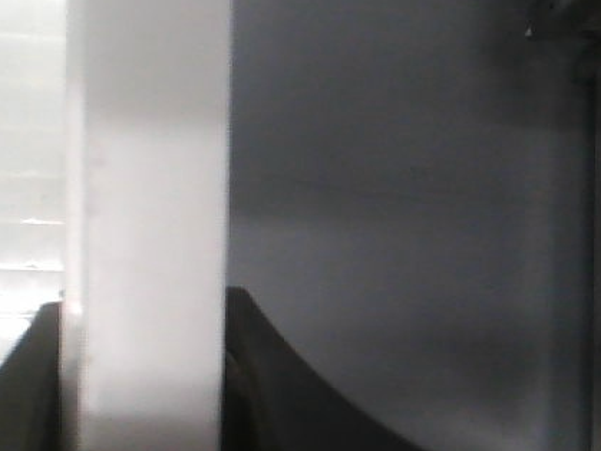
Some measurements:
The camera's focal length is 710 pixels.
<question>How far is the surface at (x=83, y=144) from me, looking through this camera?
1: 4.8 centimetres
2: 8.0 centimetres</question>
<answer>2</answer>
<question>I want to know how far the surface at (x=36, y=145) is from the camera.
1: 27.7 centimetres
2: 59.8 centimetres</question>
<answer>1</answer>
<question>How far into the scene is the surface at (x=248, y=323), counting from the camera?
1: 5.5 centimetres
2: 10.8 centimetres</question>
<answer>2</answer>
